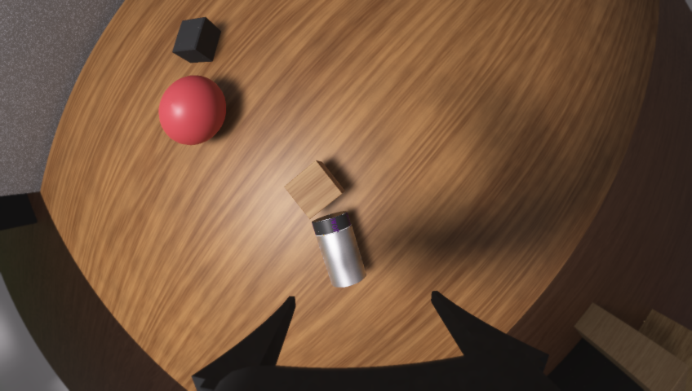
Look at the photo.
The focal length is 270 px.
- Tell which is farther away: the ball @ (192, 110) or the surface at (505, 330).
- the surface at (505, 330)
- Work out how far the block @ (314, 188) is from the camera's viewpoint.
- ~21.4 centimeters
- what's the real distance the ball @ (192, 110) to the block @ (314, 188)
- ~12.3 centimeters
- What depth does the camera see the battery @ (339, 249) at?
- ~21.9 centimeters
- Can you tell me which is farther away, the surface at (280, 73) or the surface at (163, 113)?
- the surface at (280, 73)
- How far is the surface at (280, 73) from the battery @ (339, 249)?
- ~17.7 centimeters
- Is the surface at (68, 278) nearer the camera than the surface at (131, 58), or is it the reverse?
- the surface at (131, 58)
